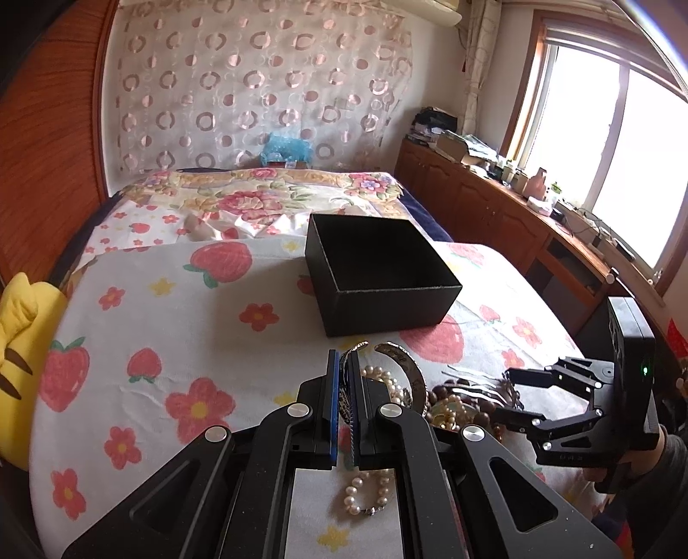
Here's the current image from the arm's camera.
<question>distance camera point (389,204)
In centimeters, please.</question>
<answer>122.8 cm</answer>
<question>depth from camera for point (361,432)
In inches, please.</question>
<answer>2.8 in</answer>
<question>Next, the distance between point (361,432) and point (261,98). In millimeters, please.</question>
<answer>2077 mm</answer>
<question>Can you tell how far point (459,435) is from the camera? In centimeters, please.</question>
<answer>6.5 cm</answer>
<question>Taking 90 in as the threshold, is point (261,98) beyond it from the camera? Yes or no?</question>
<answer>no</answer>
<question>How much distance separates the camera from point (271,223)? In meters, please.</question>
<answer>0.895 m</answer>
